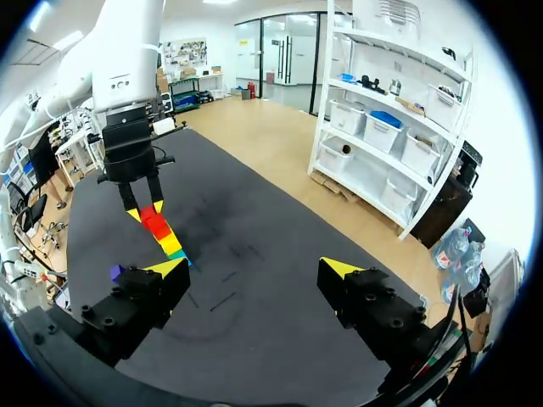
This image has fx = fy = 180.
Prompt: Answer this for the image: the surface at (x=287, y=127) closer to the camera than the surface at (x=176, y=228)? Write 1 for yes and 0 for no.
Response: 0

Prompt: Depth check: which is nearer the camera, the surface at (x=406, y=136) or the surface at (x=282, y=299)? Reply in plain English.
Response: Should be the surface at (x=282, y=299).

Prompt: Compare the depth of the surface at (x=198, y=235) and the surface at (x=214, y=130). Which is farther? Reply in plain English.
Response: The surface at (x=214, y=130) is deeper.

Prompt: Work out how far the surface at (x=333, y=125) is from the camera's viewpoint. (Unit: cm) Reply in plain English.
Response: 130.7 centimetres or so.

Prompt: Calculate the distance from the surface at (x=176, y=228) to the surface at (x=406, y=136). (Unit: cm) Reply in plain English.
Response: Roughly 138.7 centimetres.

